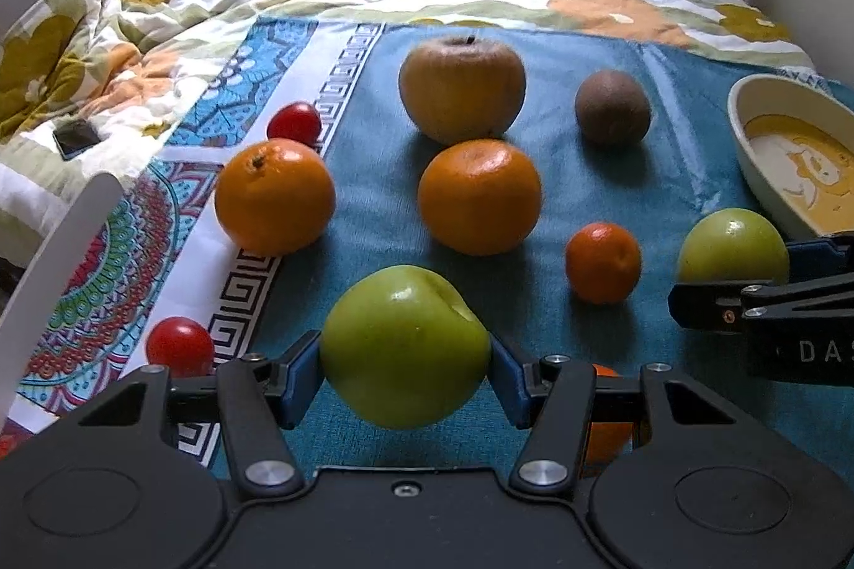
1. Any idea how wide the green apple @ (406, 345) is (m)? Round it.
Roughly 0.05 m.
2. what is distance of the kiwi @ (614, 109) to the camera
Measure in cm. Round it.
Roughly 24 cm.
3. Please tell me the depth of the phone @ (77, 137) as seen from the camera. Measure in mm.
Roughly 654 mm.
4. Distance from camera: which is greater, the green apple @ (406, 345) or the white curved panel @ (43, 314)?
The white curved panel.
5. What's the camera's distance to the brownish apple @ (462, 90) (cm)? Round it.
Roughly 23 cm.
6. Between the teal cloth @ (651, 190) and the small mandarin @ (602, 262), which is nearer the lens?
The small mandarin.
